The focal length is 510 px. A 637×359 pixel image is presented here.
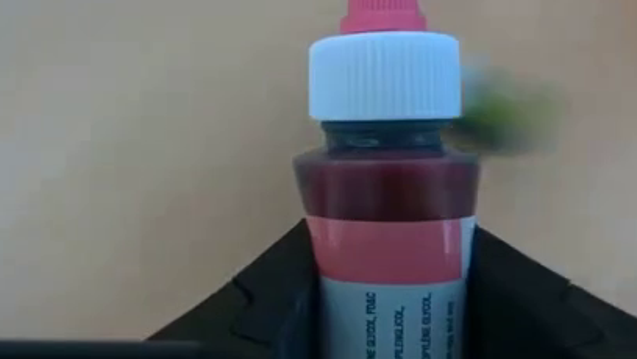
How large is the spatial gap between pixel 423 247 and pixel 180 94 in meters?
0.090

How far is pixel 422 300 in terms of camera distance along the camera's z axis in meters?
0.082

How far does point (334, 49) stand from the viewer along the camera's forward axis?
8.4cm

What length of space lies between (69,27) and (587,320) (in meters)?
0.143

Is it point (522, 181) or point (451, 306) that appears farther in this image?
point (522, 181)

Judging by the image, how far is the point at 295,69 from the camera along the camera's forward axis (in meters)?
0.142

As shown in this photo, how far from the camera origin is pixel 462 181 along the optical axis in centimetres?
8.4

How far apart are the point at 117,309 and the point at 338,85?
10.1 cm

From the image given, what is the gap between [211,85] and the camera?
142 millimetres

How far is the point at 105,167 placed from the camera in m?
0.143

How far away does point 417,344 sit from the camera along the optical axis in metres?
0.082

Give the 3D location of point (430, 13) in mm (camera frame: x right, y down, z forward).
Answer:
(32, -48, 142)

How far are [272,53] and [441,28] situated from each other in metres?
0.049

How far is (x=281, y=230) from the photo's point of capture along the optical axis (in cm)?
14.5

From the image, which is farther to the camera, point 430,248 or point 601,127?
point 601,127

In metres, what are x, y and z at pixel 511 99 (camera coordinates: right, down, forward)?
(0.055, -0.023, 0.144)

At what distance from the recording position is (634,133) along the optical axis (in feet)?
0.475

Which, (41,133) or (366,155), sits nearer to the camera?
(366,155)

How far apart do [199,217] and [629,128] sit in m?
0.127

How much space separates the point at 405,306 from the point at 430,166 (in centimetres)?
2.3

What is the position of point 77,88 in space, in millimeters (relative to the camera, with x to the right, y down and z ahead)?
(-68, -26, 142)
